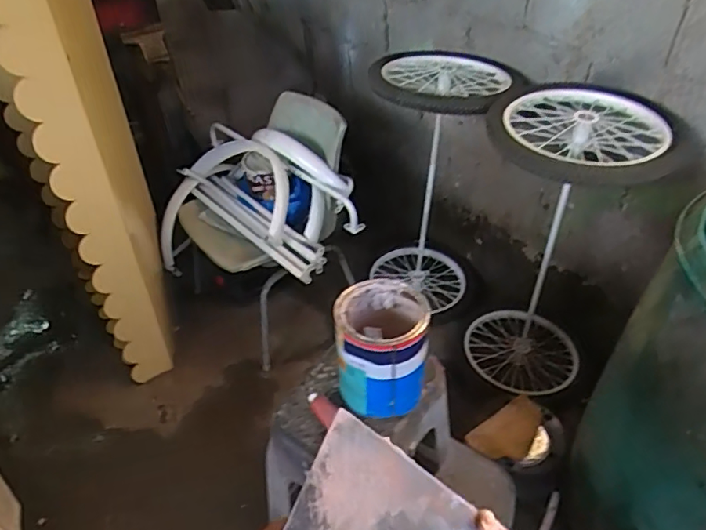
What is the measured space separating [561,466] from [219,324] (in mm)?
1305

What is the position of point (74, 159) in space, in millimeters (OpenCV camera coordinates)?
(-656, -249, 1274)

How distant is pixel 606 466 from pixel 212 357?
1420 mm

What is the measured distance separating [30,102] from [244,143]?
69.0 cm

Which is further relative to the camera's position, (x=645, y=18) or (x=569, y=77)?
(x=569, y=77)

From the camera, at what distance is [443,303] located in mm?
2055

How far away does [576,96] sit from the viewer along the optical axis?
135.9cm

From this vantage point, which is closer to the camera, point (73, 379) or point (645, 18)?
point (645, 18)

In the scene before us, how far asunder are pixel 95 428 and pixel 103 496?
0.753 ft

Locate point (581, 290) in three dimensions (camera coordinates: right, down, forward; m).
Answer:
(0.734, 0.082, 1.740)

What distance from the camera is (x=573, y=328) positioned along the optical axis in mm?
1790

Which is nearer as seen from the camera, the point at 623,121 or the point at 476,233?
the point at 623,121

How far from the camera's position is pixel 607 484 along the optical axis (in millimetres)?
1200

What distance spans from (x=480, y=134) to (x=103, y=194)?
1.180 meters

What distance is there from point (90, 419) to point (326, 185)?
1.052 metres

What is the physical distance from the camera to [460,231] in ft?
6.881

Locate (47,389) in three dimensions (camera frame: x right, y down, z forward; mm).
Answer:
(-1018, 413, 1800)

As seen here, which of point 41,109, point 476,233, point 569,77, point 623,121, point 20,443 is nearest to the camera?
point 41,109

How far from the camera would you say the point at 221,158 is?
1793 millimetres

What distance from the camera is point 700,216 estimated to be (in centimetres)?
94.9

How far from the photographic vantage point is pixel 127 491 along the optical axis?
1592 mm

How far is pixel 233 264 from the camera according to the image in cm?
161.6

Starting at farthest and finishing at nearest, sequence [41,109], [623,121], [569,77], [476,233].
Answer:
[476,233] > [569,77] > [623,121] > [41,109]
